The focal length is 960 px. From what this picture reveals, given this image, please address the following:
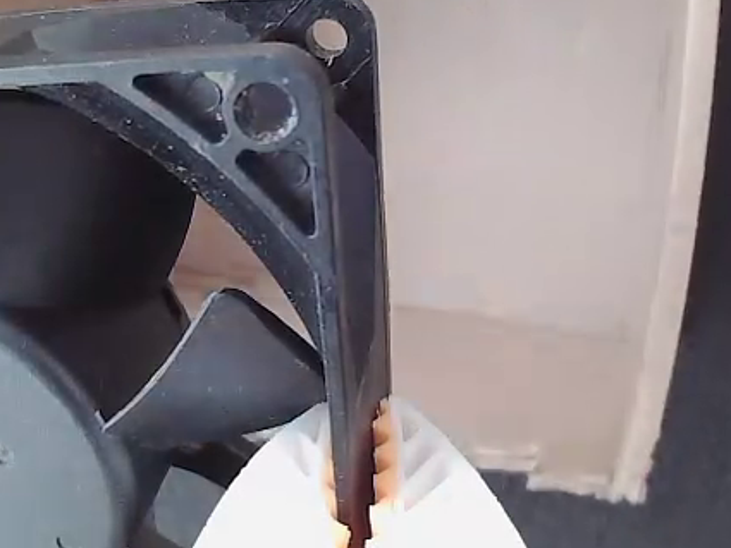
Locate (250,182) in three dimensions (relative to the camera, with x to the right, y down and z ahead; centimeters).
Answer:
(-1.3, -1.0, 10.6)

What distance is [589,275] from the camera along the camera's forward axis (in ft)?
0.848

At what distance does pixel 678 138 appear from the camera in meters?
0.164

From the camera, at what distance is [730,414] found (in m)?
0.253

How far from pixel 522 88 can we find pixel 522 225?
38 millimetres

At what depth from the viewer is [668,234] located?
17.0 cm

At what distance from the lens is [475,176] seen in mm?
263

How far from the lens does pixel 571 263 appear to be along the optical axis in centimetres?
25.9

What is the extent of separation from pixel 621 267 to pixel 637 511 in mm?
76

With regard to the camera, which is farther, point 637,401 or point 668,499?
point 668,499

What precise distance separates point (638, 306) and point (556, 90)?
0.211 feet

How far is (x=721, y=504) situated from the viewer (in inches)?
10.22

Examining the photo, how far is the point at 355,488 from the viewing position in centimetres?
12.7

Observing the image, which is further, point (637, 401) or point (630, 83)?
point (630, 83)

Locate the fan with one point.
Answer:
(49, 351)

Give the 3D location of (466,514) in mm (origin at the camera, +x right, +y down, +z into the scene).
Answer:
(13, 32, 121)

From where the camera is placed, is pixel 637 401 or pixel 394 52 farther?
pixel 394 52
